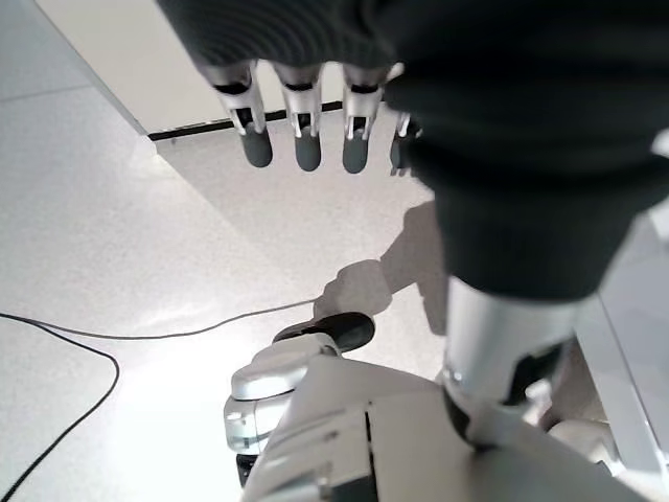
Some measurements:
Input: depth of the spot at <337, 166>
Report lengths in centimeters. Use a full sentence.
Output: In camera coordinates, the spot at <337, 166> has a depth of 72.7 centimeters.
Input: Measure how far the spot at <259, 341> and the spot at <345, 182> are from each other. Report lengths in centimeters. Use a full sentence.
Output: In the real scene, the spot at <259, 341> and the spot at <345, 182> are separated by 39.9 centimeters, point to point.
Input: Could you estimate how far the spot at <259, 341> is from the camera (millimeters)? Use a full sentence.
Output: The z-distance from the camera to the spot at <259, 341> is 692 millimeters.
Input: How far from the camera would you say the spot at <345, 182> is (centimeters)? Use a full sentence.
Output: Along the camera's viewing axis, the spot at <345, 182> is 72.3 centimeters out.
